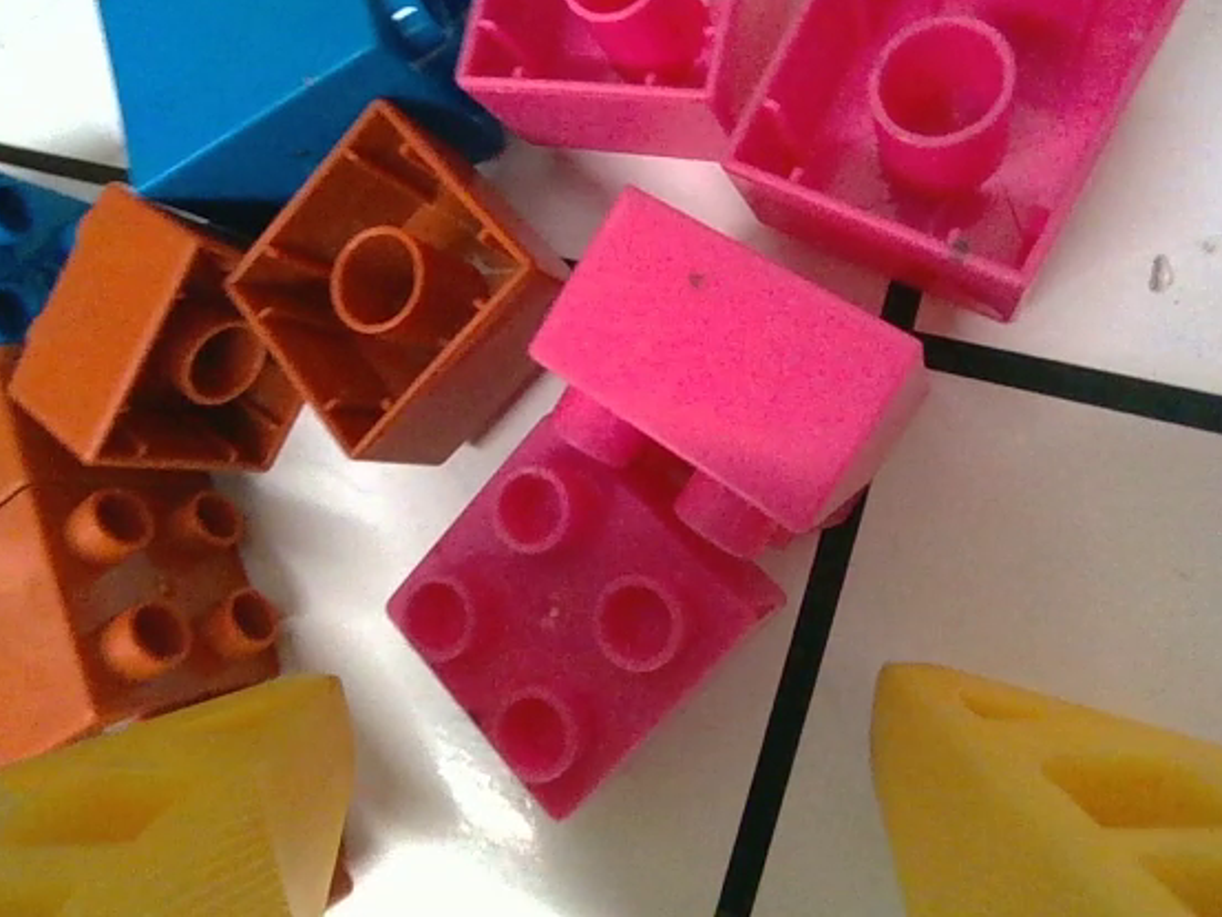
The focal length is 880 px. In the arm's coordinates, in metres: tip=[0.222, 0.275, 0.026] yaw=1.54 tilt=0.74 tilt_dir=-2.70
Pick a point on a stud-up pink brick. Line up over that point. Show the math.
Stud-up pink brick: pixel (588, 619)
Where the gripper would land: (606, 718)
Error right in the image ≈ 0.000 m
Error up in the image ≈ 0.010 m
Image right, in the arm's axes = (cos(yaw), sin(yaw)) = (cos(1.54), sin(1.54)) = (0.031, 1.000)
Image up, in the arm's axes = (-sin(yaw), cos(yaw)) = (-1.000, 0.031)
Move = error right × image right + error up × image up = 0.000 × (0.031, 1.000) + 0.010 × (-1.000, 0.031) = (-0.010, 0.000) m
Target = tip + move = (0.222, 0.275) + (-0.010, 0.000) = (0.212, 0.275) m
Length of the move = √((-0.010)² + 0.000²) = 0.010 m
Lined up before moving (within 0.02 m)? 0.010 < 0.02, so yes
